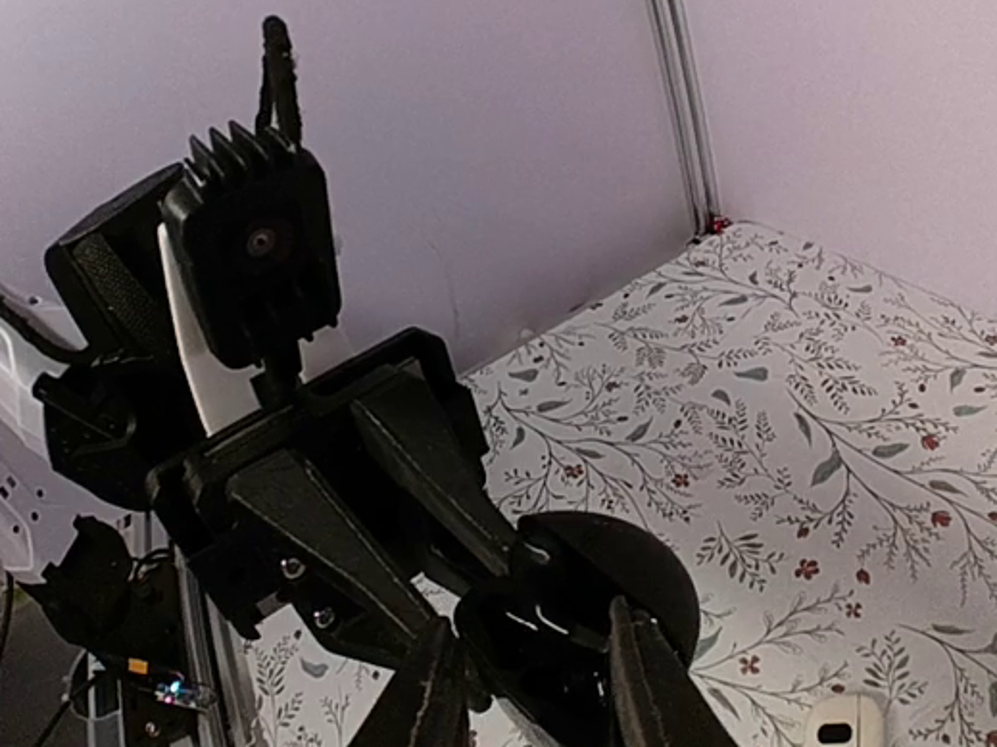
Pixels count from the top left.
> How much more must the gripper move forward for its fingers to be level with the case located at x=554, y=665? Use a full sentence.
Only counting the approach direction, the case located at x=554, y=665 is forward of the fingertip plane by 0.9 cm.
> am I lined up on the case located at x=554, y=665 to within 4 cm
yes
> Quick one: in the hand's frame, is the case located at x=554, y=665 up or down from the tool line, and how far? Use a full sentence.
The up/down offset of the case located at x=554, y=665 from the tool axis, in the tool frame, is 2.0 cm down.
